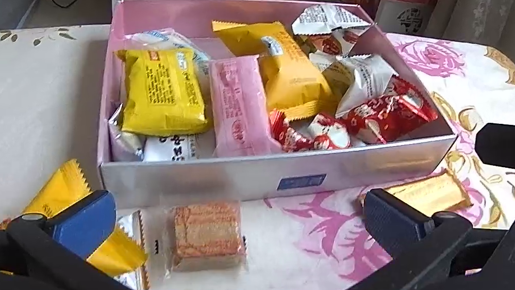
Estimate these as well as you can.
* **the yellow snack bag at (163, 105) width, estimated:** 53mm.
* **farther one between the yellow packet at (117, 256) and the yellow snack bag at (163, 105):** The yellow snack bag.
